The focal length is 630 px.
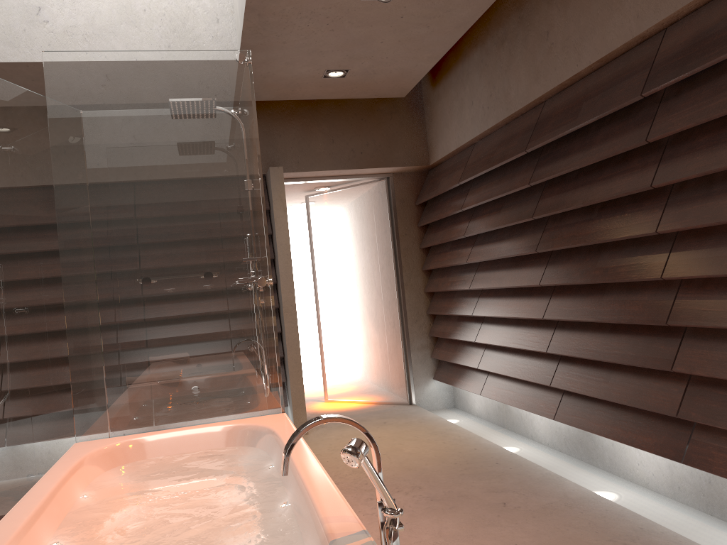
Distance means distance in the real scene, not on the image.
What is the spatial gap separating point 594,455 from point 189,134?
2704mm

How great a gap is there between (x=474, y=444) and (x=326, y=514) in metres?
2.57

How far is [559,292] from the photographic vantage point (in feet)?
11.4

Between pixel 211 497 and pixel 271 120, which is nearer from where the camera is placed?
pixel 211 497

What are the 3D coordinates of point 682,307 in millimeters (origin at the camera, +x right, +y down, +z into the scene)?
(1282, 141, 2528)

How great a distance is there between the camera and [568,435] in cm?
371

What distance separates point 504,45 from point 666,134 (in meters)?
1.62

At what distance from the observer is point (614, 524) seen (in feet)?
8.22

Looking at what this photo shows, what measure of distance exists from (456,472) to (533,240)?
137 centimetres

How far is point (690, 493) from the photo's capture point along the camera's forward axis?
2.78 m

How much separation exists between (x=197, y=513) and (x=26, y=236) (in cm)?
187

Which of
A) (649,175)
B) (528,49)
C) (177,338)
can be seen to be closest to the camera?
(649,175)

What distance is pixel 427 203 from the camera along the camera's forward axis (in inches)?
216

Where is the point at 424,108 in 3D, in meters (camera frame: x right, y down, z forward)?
(0.51, -1.37, 5.24)

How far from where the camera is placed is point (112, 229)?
2.77m

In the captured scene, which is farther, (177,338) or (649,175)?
(177,338)

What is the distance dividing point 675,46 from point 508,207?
1548 millimetres

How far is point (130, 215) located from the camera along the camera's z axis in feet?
9.16

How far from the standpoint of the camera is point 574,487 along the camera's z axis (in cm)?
297

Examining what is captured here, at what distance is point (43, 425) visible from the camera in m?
3.04

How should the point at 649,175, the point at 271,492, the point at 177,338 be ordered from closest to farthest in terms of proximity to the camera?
the point at 271,492 < the point at 649,175 < the point at 177,338

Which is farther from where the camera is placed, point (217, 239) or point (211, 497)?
point (217, 239)

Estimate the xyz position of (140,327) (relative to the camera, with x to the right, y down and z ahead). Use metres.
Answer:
(-0.98, 0.24, 2.78)
